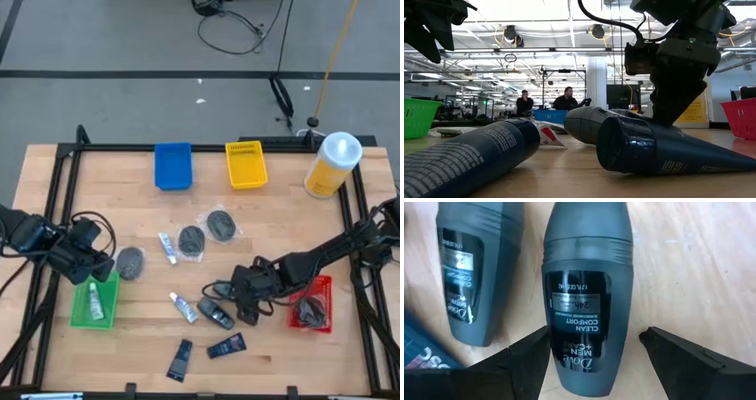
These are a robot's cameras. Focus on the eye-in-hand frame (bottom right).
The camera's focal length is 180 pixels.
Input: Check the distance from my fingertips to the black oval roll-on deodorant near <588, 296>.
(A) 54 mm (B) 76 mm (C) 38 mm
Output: C
